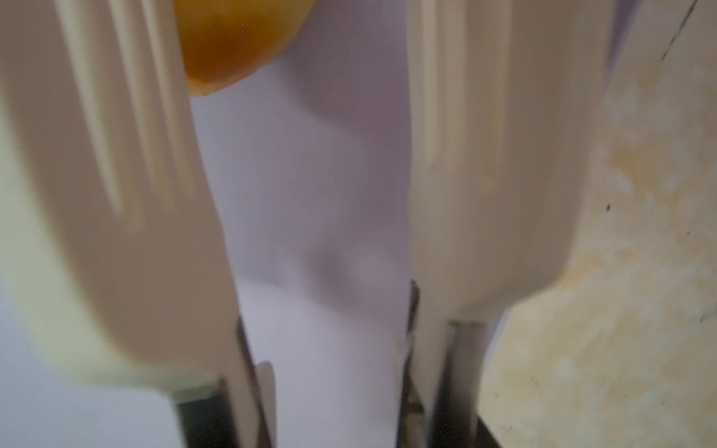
depth to pixel 287,121:
97 millimeters
pixel 603,431 depth:
230 millimeters
range delta pixel 682,177 minus pixel 612,125:
24 millimeters
nearer the camera, pixel 685,336 or pixel 235,178:
pixel 235,178
